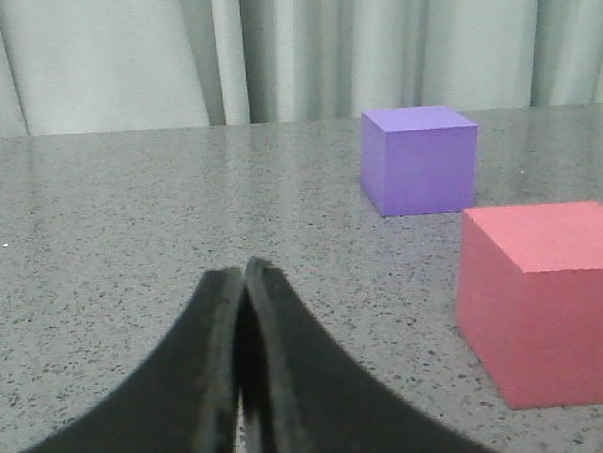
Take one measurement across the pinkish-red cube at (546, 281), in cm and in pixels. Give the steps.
Actual size ≈ 8.2 cm
Opposite edges: (546, 204), (546, 405)
Size in the image = 405 − 204 = 201 px
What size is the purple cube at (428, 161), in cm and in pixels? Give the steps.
Actual size ≈ 7.7 cm
Opposite edges: (362, 161), (475, 161)
Size in the image = 475 − 362 = 113 px
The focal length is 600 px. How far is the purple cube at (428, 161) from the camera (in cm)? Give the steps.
Distance from the camera = focal length × actual size ÷ size in the image = 600 × 7.7 ÷ 113 = 40.9 cm
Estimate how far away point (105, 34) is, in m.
0.630
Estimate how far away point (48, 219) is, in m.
0.437
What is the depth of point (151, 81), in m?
0.648
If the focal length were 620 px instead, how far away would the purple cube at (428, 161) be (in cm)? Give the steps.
Distance from the camera = focal length × actual size ÷ size in the image = 620 × 7.7 ÷ 113 = 42.2 cm
